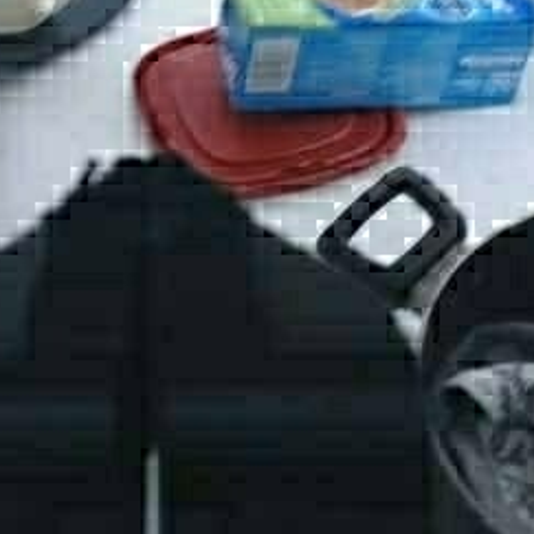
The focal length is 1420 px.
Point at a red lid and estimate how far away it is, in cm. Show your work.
Position in the image: (260, 154)
Edge pixels: (137, 72), (358, 170)
Apparent size = √((358 − 137)² + (170 − 72)²) = 242 px
Real size ≈ 15.2 cm
Depth = focal length × real size / apparent size = 1420 × 15.2 / 242 = 89.2 cm
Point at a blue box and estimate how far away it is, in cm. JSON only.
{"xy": [440, 40], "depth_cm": 81.9}
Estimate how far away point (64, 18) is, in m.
0.917
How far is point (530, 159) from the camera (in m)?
0.834
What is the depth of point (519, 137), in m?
0.848
